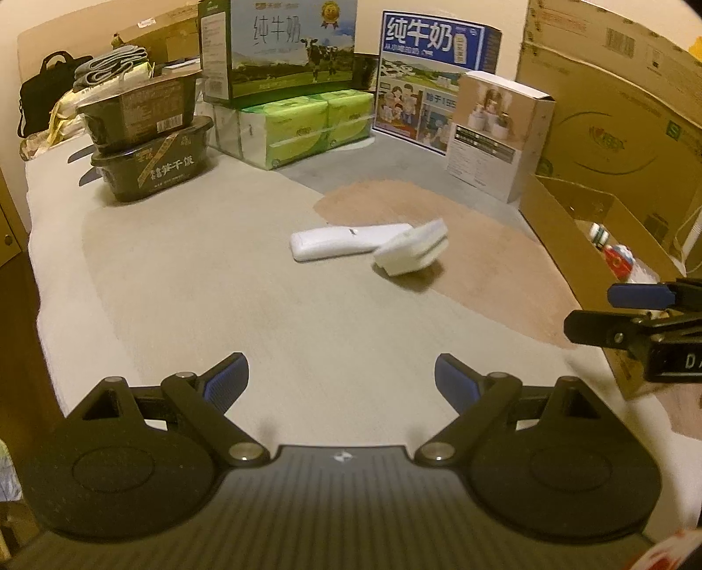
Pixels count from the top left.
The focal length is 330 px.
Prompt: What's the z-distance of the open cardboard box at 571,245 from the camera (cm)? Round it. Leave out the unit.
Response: 33

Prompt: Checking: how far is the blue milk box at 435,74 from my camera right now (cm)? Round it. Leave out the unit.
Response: 51

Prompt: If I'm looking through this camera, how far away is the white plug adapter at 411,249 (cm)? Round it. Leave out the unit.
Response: 28

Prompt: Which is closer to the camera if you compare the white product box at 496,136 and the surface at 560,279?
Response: surface at 560,279

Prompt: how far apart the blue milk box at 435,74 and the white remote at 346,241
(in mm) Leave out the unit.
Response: 417

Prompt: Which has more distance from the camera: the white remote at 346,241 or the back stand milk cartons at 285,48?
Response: back stand milk cartons

